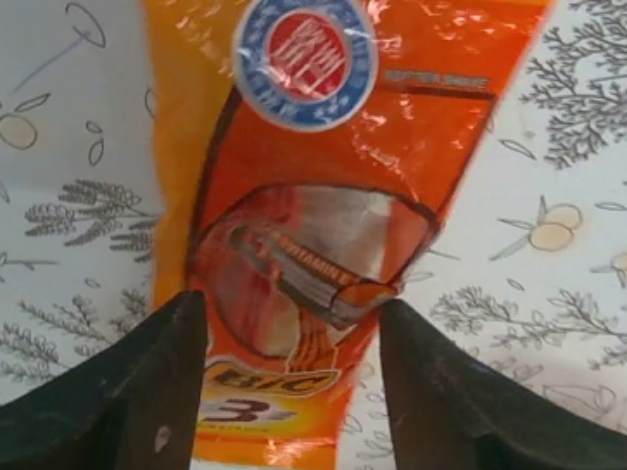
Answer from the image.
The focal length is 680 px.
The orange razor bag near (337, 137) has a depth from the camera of 4.7 in.
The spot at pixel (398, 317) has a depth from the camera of 5.2 in.
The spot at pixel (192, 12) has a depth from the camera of 4.3 in.
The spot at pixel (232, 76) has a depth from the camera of 4.4 in.
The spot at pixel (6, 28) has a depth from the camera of 5.6 in.
